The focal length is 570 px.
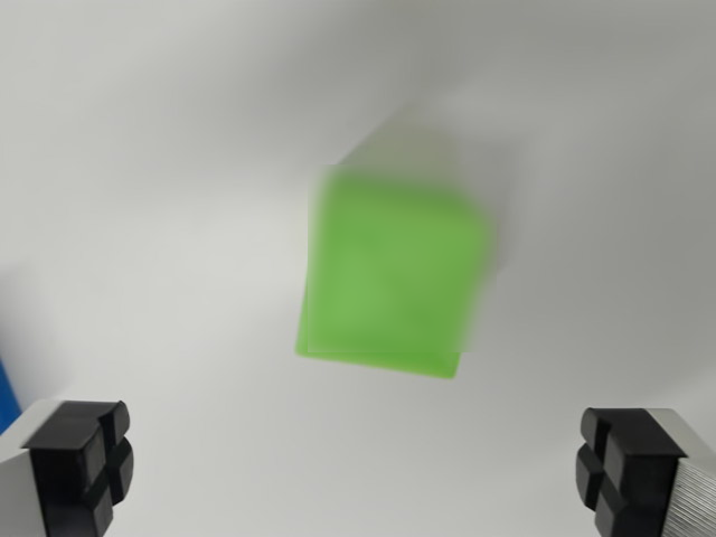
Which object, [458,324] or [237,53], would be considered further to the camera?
[237,53]

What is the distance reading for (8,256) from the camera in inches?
8.95

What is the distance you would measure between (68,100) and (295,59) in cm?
8.5

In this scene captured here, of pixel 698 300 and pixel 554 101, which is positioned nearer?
pixel 554 101

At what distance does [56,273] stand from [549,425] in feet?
0.70

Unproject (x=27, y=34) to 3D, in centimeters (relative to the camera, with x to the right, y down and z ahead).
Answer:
(-12.1, -8.4, 20.2)

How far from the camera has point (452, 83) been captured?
206mm

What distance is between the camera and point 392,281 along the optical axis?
17.2 centimetres

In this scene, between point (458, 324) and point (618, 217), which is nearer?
point (458, 324)

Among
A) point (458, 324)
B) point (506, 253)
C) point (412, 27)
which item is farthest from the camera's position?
point (506, 253)

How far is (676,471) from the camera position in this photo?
8.9 centimetres

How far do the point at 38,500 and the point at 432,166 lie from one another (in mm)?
166

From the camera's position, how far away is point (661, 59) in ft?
0.67

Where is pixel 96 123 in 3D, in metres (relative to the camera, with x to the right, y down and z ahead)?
(-0.100, -0.054, 0.212)

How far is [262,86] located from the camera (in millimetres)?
207

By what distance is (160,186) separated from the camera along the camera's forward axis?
21.8 centimetres

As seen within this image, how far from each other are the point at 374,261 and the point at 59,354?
0.15m

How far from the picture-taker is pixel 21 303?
233mm

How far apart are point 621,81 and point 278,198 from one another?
5.24 inches

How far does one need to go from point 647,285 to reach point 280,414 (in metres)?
0.16

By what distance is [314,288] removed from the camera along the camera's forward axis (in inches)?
6.84

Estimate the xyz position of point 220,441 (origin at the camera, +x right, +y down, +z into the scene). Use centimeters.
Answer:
(-6.4, 7.5, 25.1)

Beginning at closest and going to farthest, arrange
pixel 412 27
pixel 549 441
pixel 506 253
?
pixel 412 27, pixel 506 253, pixel 549 441
